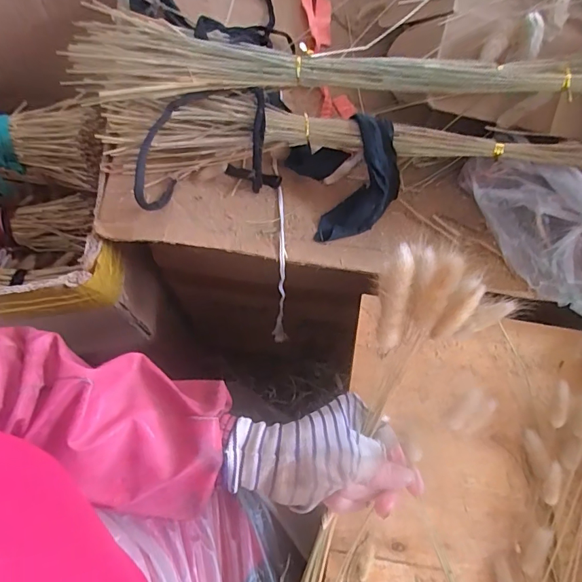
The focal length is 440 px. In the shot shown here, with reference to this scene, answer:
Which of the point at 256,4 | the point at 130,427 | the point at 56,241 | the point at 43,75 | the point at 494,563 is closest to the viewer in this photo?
the point at 130,427

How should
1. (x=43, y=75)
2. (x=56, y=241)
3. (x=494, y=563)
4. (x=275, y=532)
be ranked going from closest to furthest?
(x=494, y=563) → (x=275, y=532) → (x=56, y=241) → (x=43, y=75)

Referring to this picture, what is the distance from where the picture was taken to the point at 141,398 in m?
0.306

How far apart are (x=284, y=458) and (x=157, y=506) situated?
97 millimetres

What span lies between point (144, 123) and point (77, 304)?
18.5cm

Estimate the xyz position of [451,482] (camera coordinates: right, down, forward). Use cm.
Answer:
(13.8, 16.5, 36.3)

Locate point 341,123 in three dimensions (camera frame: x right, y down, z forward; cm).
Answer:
(4.2, -13.8, 37.4)

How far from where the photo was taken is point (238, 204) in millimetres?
416

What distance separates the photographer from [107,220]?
0.410 m

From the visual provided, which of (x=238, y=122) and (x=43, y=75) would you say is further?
(x=43, y=75)

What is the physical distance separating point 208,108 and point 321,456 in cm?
29.7

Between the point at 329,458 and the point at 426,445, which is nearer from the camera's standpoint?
the point at 329,458

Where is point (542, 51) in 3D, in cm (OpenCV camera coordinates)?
(21.3, -20.1, 38.6)

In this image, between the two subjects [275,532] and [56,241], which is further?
[56,241]

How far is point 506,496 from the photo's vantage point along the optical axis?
358mm

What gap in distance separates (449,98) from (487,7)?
0.234ft

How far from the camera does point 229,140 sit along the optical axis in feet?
1.291

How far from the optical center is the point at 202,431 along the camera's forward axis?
0.279m

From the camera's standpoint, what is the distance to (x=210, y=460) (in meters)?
0.278

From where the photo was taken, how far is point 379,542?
0.344m

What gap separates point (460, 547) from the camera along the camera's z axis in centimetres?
34.4

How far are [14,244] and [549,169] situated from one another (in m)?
0.650

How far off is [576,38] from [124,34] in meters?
0.377
